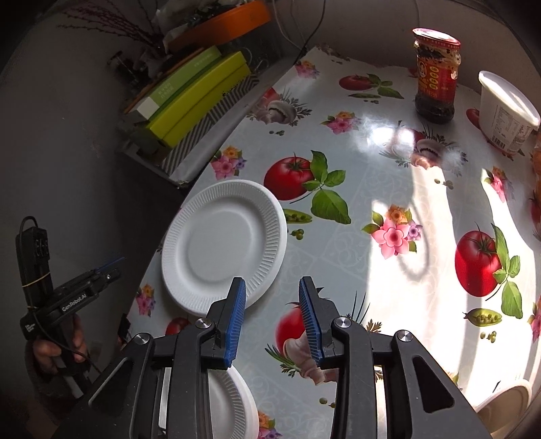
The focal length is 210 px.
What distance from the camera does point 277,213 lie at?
8.69 inches

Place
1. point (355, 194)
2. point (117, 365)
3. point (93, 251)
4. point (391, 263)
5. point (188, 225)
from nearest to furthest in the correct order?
1. point (117, 365)
2. point (391, 263)
3. point (355, 194)
4. point (188, 225)
5. point (93, 251)

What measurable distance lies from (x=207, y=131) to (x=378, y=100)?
34.6cm

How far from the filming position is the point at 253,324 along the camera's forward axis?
0.626ft

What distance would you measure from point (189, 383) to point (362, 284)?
0.16 m

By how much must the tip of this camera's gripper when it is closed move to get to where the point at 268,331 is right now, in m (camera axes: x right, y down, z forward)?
(-0.003, 0.061, 0.053)

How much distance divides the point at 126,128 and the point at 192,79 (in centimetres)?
57.4

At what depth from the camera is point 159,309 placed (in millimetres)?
244

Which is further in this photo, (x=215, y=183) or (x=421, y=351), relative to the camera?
(x=215, y=183)

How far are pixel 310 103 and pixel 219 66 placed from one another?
22.5cm

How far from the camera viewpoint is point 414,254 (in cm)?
15.9

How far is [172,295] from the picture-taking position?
0.22 metres

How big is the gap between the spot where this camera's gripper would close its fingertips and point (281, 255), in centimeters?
7.5

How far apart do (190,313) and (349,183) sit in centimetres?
23.8

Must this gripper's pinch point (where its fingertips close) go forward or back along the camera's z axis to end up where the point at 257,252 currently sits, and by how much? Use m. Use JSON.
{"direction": "forward", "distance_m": 0.092}

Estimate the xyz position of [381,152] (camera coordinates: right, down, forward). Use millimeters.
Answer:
(137, -96, 217)

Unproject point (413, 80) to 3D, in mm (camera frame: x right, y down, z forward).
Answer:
(282, -294, 255)

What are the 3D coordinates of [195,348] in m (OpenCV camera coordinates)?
(-0.027, 0.043, 0.063)

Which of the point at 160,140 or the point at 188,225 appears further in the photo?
the point at 160,140

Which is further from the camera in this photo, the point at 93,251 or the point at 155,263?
the point at 93,251

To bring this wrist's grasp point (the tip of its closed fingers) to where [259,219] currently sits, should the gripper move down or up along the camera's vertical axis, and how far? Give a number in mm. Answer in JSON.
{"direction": "up", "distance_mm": 49}

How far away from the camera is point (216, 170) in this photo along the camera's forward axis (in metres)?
0.30

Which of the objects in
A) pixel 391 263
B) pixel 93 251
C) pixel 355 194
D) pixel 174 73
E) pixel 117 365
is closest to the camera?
pixel 117 365

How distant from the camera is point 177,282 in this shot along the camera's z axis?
0.23 meters

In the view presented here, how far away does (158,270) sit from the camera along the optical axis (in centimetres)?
27.1

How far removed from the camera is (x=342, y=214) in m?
0.20

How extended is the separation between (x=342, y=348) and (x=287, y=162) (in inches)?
9.39
